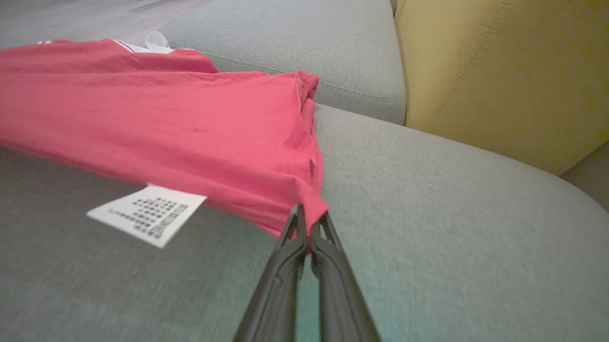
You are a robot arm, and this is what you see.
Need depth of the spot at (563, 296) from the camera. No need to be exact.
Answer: approx. 175 mm
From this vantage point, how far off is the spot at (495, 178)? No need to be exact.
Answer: approx. 271 mm
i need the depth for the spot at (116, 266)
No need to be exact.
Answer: approx. 143 mm
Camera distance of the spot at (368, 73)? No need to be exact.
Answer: approx. 499 mm
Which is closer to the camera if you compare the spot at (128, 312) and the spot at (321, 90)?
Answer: the spot at (128, 312)
